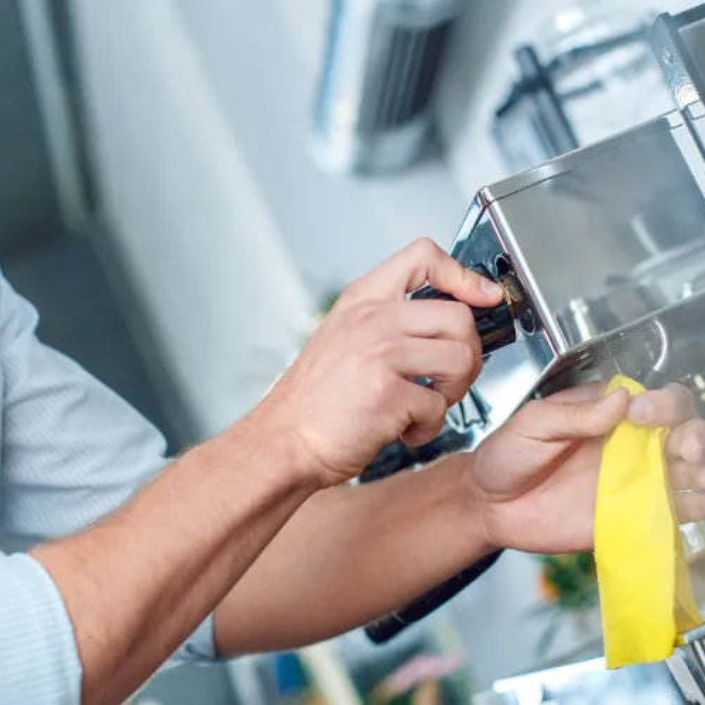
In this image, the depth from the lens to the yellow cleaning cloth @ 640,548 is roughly 759 millimeters.
